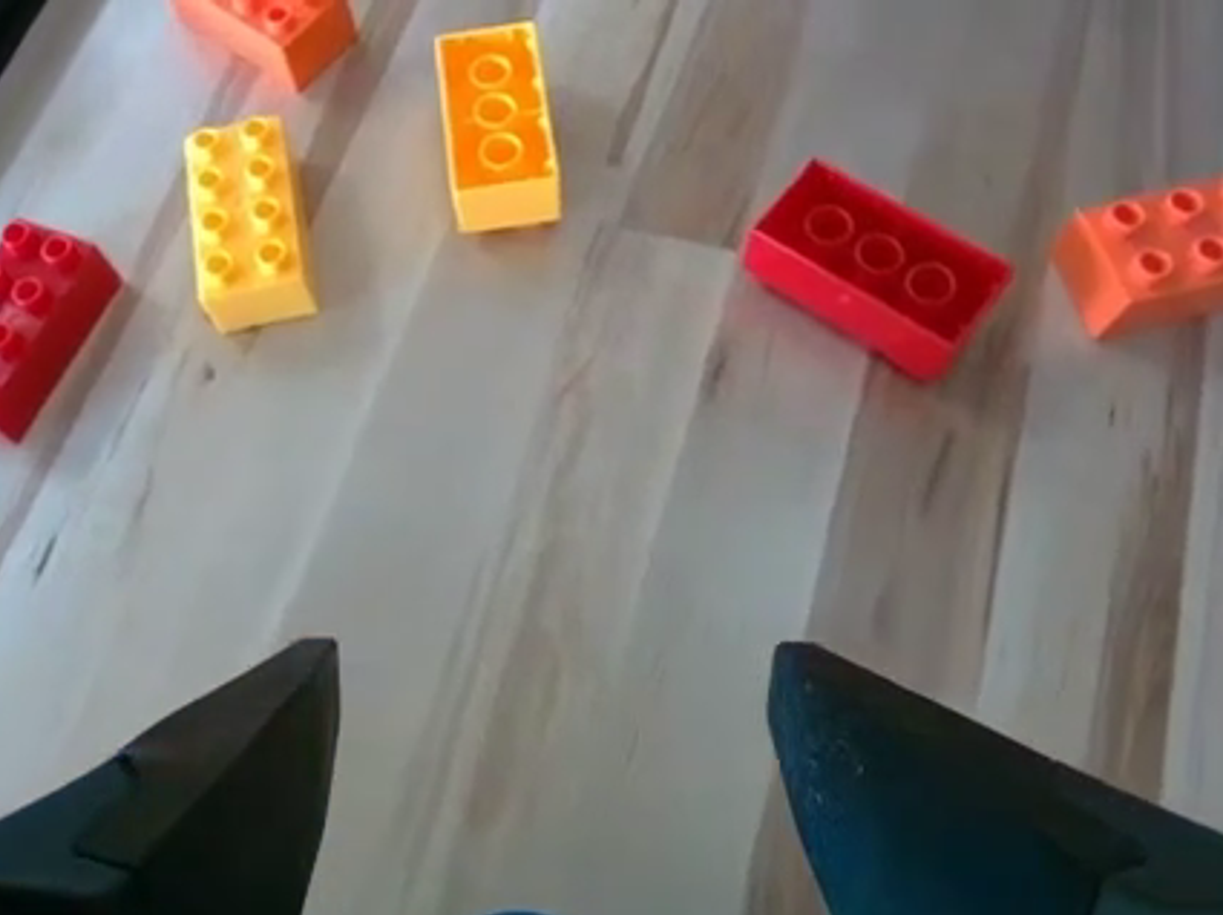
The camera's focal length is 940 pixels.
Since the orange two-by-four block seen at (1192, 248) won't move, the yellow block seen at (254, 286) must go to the right in the image to meet it.
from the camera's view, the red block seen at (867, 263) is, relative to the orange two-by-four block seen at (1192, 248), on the left.
